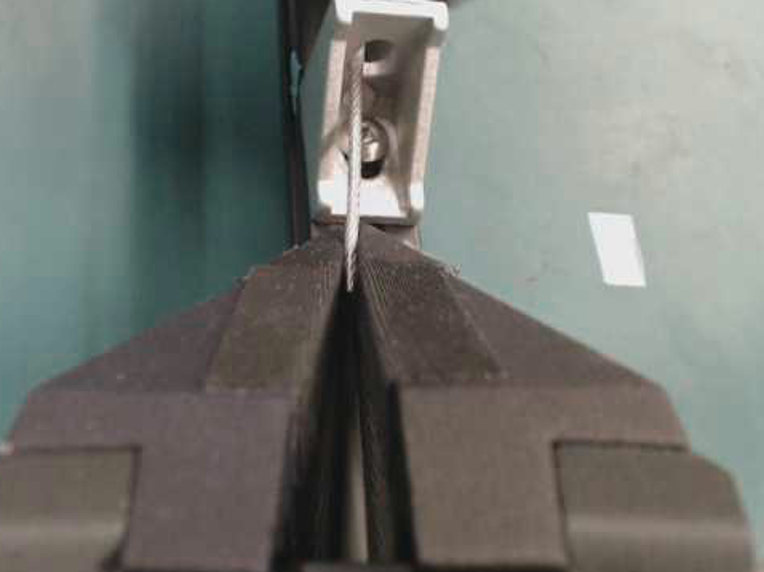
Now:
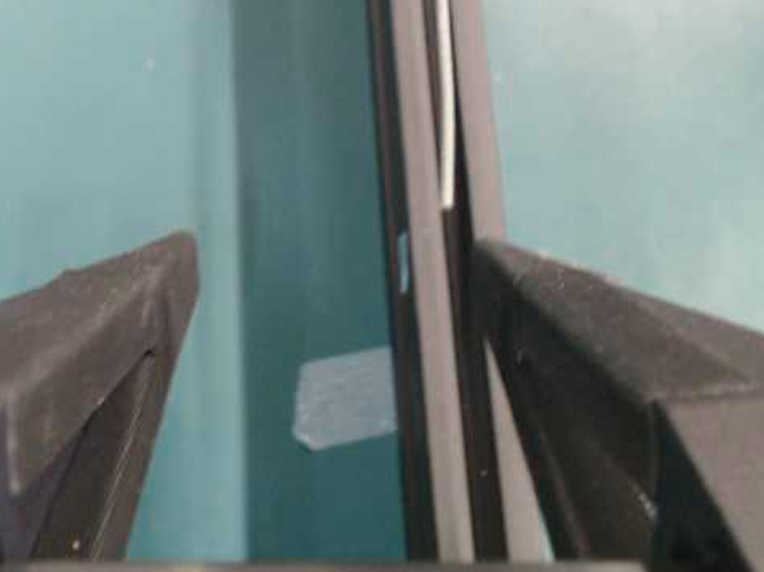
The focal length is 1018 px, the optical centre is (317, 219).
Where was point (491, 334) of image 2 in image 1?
on the gripper
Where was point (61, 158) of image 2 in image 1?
out of view
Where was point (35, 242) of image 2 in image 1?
out of view
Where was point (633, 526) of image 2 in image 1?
on the gripper
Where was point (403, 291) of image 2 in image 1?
moved
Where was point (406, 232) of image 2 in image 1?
out of view
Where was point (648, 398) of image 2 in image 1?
on the gripper
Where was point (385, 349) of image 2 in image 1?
out of view
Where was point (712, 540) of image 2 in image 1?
on the gripper
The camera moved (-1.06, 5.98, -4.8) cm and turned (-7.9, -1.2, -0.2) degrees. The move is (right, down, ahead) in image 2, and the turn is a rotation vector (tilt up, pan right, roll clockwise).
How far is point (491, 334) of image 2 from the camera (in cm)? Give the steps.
Match in image 1: it moves with the camera, so can't triangulate
Estimated depth ≈ 15.8 cm
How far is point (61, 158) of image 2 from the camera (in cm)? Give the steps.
Match in image 1: out of view, so can't triangulate
Estimated depth ≈ 21.7 cm
